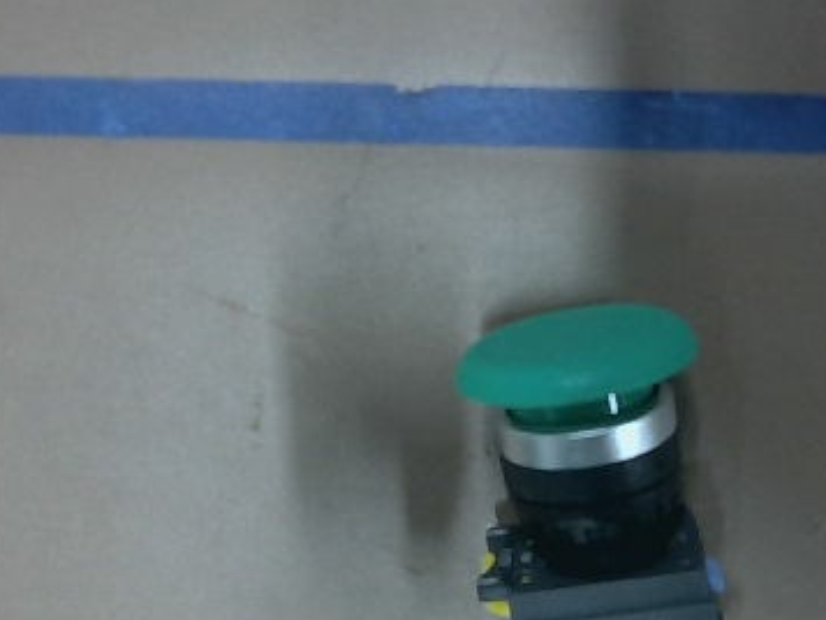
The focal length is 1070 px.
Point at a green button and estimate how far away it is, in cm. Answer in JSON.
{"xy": [598, 357], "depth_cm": 16.3}
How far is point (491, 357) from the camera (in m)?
0.167
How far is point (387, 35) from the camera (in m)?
0.179
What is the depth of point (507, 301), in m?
0.188
